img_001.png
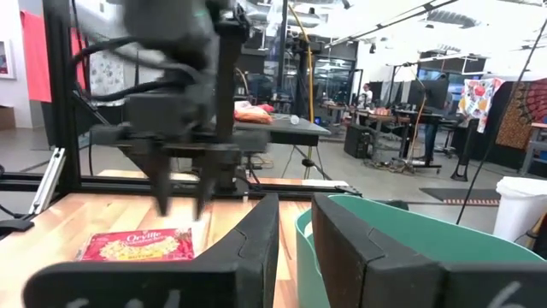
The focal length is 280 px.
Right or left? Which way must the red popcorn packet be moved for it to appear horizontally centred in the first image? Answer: right
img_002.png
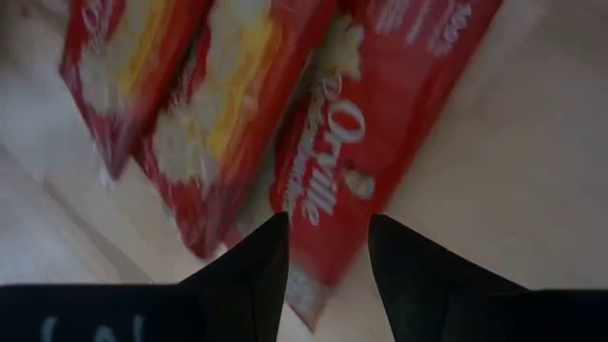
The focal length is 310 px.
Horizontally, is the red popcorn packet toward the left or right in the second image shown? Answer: right
